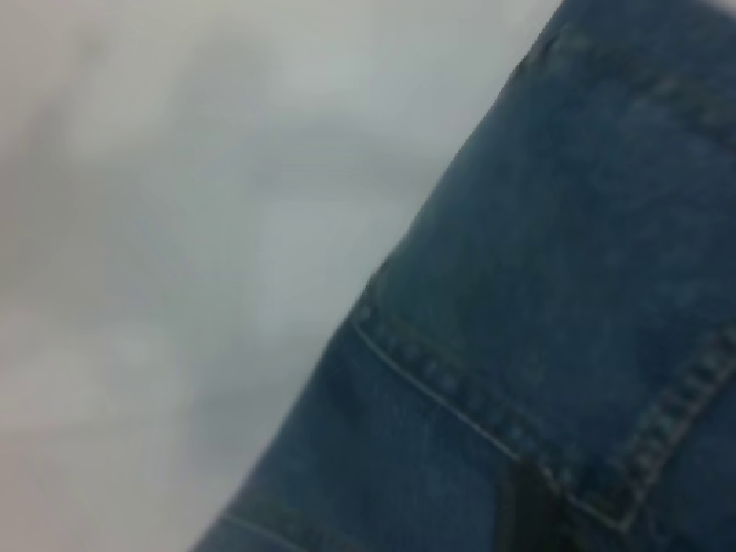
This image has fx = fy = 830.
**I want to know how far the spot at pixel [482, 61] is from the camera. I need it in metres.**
0.312

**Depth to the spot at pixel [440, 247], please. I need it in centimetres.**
30.3

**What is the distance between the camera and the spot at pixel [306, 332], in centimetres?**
31.7

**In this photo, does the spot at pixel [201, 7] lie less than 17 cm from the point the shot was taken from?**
no

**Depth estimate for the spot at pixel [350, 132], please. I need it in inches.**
12.8

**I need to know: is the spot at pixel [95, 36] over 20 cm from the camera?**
yes

